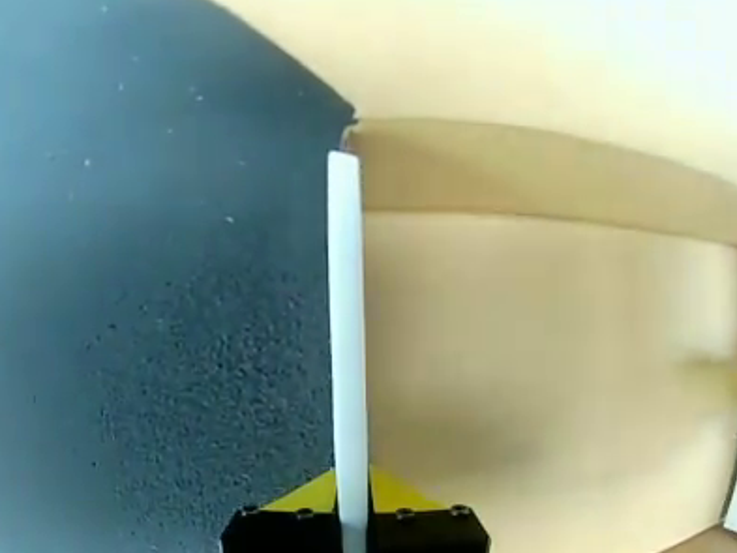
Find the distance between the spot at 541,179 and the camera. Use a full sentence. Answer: The spot at 541,179 has a depth from the camera of 4.6in.
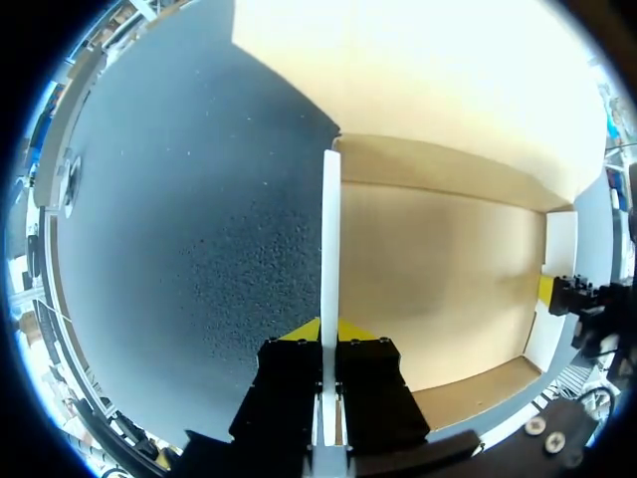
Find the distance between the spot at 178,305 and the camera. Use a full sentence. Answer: The spot at 178,305 has a depth from the camera of 4.4in.
